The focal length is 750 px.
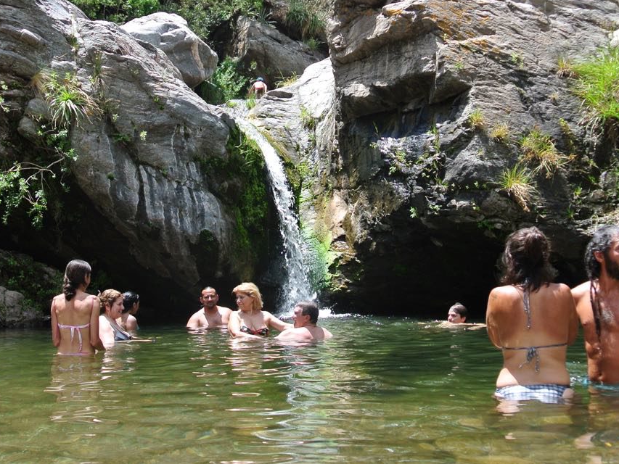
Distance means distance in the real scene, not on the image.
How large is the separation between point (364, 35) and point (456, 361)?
8877mm

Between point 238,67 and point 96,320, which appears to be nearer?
point 96,320

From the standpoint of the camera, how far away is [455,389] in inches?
235

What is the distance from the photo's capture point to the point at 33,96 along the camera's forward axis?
13.1 m

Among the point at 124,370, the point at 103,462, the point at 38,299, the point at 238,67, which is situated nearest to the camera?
the point at 103,462

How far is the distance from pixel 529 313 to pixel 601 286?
71cm

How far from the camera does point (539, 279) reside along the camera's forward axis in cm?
491

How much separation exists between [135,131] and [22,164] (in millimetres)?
2102

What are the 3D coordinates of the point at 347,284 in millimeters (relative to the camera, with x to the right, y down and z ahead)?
(761, 1059, 15360)

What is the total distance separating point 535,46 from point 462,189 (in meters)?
3.58

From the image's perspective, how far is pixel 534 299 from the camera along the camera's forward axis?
4.91 m

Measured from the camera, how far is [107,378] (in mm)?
6693

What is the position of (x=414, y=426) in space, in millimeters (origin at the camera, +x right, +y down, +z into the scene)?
(616, 1141, 4512)

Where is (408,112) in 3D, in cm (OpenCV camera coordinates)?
(196, -236, 1474)

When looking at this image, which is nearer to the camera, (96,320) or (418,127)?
(96,320)

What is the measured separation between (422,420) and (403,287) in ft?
36.3

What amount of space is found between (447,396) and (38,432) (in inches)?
114

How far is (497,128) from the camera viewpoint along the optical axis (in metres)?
13.5

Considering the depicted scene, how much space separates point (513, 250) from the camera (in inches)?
194

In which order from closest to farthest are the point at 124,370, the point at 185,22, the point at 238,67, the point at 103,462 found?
the point at 103,462 < the point at 124,370 < the point at 185,22 < the point at 238,67

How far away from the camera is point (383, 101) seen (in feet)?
49.4

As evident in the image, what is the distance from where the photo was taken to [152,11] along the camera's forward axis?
24452mm
